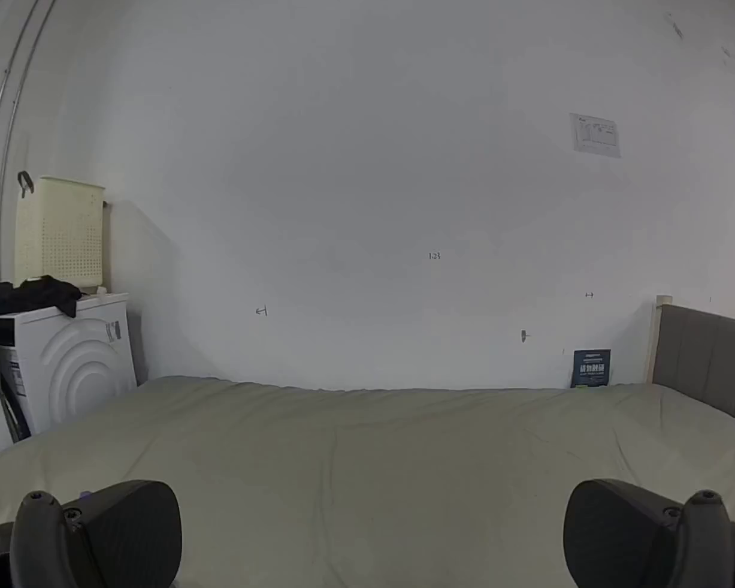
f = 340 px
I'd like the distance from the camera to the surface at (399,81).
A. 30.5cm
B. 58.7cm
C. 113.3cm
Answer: C. 113.3cm
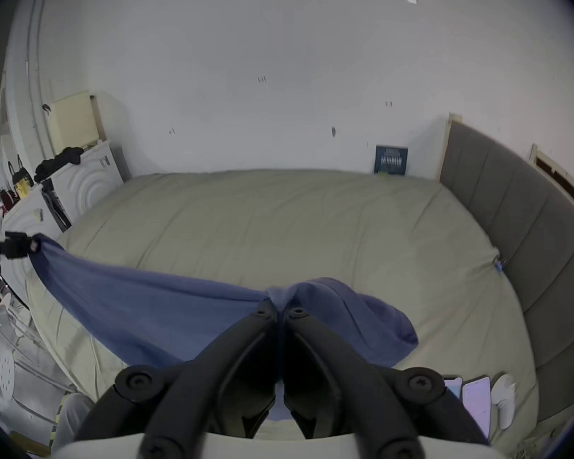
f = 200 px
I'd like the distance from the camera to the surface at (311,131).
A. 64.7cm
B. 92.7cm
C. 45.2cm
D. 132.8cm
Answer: B. 92.7cm
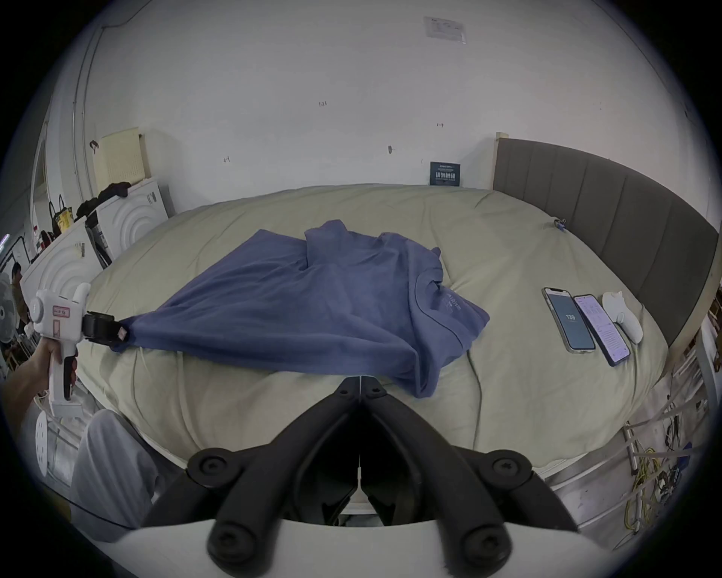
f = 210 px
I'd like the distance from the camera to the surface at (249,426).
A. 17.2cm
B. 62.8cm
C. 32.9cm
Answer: A. 17.2cm
